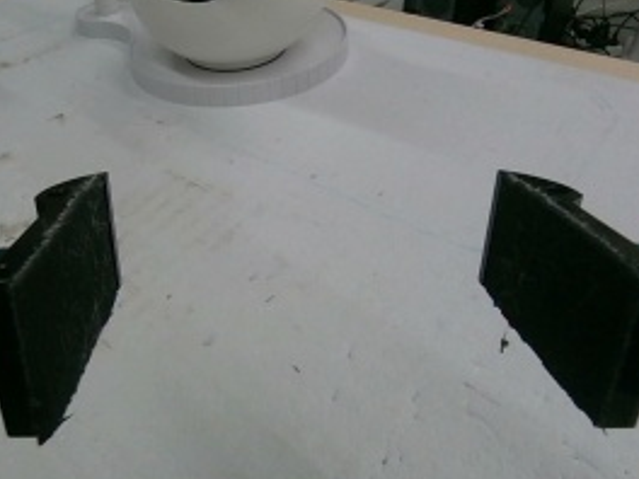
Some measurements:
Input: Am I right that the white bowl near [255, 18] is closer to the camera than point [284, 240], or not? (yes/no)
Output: No.
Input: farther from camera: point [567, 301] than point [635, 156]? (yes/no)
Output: No.
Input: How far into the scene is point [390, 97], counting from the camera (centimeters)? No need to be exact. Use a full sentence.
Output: In this image, the depth of point [390, 97] is roughly 35 cm.
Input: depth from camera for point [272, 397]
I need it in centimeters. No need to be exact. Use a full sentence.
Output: From the lens, point [272, 397] is about 19 cm away.
